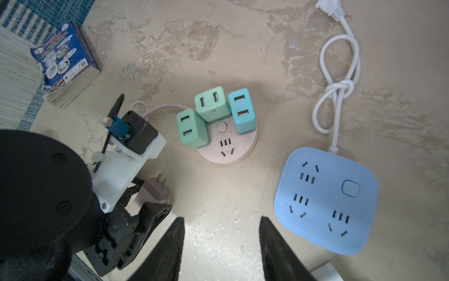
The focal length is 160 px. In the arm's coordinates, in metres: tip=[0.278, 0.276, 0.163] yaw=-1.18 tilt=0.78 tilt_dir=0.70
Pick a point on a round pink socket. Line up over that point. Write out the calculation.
Round pink socket: pixel (228, 150)
Going straight down, the gripper lands at: (248, 202)
Offset right in the image: about -0.022 m
Offset up in the image: about 0.068 m
Image right, in the arm's axes = (cos(yaw), sin(yaw)) = (cos(-1.18), sin(-1.18)) = (0.381, -0.925)
Image up, in the arm's axes = (-sin(yaw), cos(yaw)) = (0.925, 0.381)
Move = offset right * image right + offset up * image up = -0.022 * (0.381, -0.925) + 0.068 * (0.925, 0.381) = (0.055, 0.046) m
Target = tip + move = (0.278, 0.276) + (0.055, 0.046) = (0.333, 0.322) m
Length of the move = sqrt(0.055^2 + 0.046^2) = 0.072 m
Lined up before the move (within 0.02 m)? 0.072 >= 0.02, so no
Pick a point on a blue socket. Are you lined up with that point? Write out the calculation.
Blue socket: pixel (325, 201)
Going straight down, the gripper lands at: (248, 202)
Offset right in the image: about 0.091 m
Offset up in the image: about 0.006 m
Image right, in the arm's axes = (cos(yaw), sin(yaw)) = (cos(-1.18), sin(-1.18)) = (0.381, -0.925)
Image up, in the arm's axes = (-sin(yaw), cos(yaw)) = (0.925, 0.381)
Move = offset right * image right + offset up * image up = 0.091 * (0.381, -0.925) + 0.006 * (0.925, 0.381) = (0.040, -0.082) m
Target = tip + move = (0.278, 0.276) + (0.040, -0.082) = (0.318, 0.194) m
Length of the move = sqrt(0.040^2 + (-0.082)^2) = 0.091 m
Lined up (within 0.02 m)? 0.091 >= 0.02, so no
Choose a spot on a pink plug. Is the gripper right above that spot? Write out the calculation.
Pink plug: pixel (153, 192)
Going straight down, the gripper lands at: (248, 202)
Offset right in the image: about -0.143 m
Offset up in the image: about 0.013 m
Image right, in the arm's axes = (cos(yaw), sin(yaw)) = (cos(-1.18), sin(-1.18)) = (0.381, -0.925)
Image up, in the arm's axes = (-sin(yaw), cos(yaw)) = (0.925, 0.381)
Move = offset right * image right + offset up * image up = -0.143 * (0.381, -0.925) + 0.013 * (0.925, 0.381) = (-0.042, 0.137) m
Target = tip + move = (0.278, 0.276) + (-0.042, 0.137) = (0.236, 0.413) m
Length of the move = sqrt((-0.042)^2 + 0.137^2) = 0.143 m
Lined up (within 0.02 m)? 0.143 >= 0.02, so no
